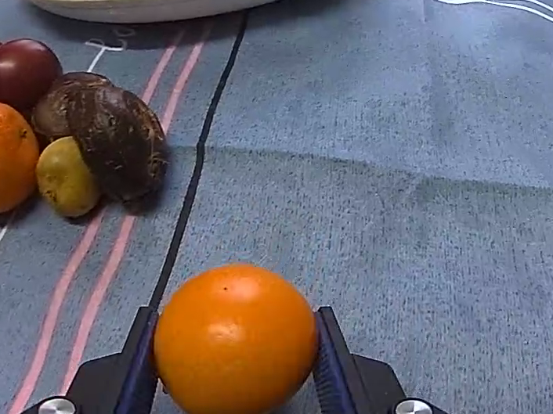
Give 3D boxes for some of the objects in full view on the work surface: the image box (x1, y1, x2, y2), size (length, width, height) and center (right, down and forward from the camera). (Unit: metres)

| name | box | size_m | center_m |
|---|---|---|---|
| brown shiitake mushroom | [67, 84, 168, 203] | [0.032, 0.030, 0.037] | [-0.055, -0.017, 0.163] |

